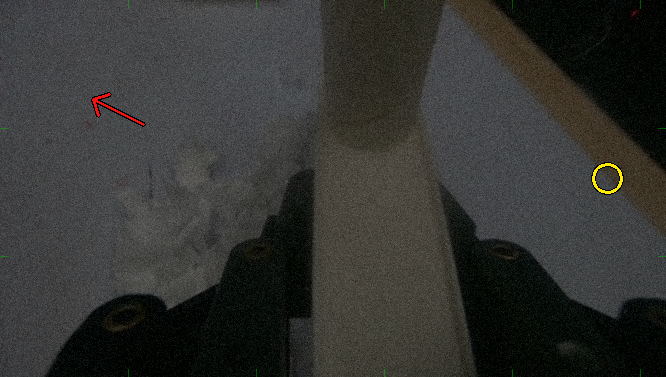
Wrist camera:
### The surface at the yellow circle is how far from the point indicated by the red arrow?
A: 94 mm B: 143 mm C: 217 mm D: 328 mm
D

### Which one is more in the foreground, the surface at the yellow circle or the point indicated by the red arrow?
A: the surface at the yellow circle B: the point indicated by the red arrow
B

